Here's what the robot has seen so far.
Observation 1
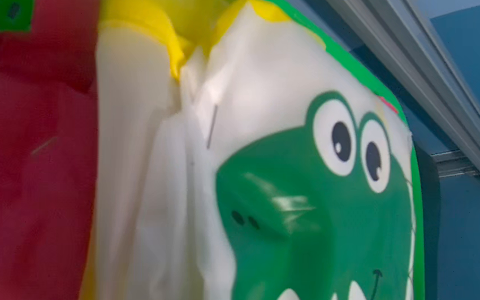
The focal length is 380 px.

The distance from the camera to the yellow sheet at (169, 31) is 10.5 centimetres.
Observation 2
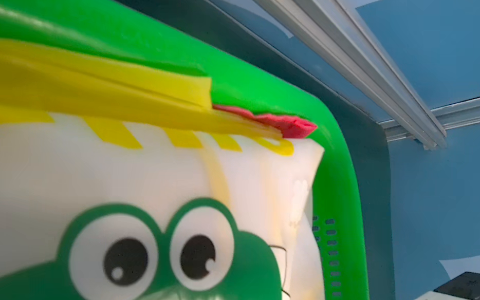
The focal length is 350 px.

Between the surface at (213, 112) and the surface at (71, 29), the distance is 5.6 centimetres.
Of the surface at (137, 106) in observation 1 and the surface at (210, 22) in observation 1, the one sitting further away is the surface at (210, 22) in observation 1.
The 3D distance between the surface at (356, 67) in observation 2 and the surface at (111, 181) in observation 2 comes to 29.5 centimetres.
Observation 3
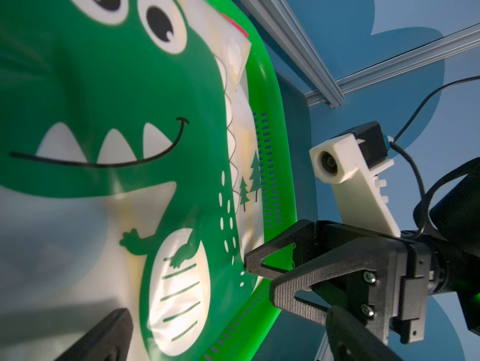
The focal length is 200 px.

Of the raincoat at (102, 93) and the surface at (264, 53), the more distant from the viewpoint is the surface at (264, 53).
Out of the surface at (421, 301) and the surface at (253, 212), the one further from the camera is the surface at (253, 212).
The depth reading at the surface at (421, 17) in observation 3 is 42.9 centimetres.
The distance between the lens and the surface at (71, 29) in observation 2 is 11.4 centimetres.
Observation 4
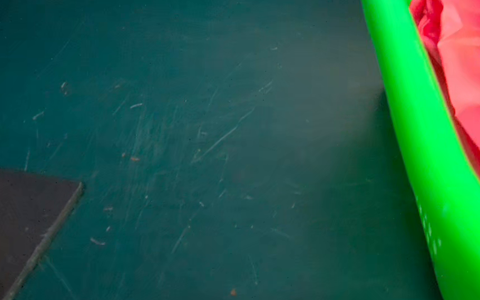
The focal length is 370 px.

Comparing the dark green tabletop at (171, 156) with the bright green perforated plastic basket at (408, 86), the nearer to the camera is the bright green perforated plastic basket.
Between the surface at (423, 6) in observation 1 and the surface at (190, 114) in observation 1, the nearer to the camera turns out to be the surface at (190, 114) in observation 1.
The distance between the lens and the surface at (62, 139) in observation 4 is 25.3 centimetres.
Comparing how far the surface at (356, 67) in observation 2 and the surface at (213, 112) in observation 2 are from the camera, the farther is the surface at (356, 67) in observation 2.
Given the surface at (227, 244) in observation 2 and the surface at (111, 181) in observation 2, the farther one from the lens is the surface at (227, 244) in observation 2.
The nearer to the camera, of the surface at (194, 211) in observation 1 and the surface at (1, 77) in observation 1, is the surface at (194, 211) in observation 1.
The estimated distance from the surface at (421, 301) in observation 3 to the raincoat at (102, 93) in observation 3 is 21.0 centimetres.
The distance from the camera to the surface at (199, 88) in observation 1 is 10.5 centimetres.
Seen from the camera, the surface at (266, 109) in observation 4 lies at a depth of 24.5 centimetres.
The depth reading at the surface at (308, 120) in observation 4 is 23.4 centimetres.
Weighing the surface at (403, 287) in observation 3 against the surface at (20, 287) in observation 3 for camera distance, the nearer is the surface at (20, 287) in observation 3.
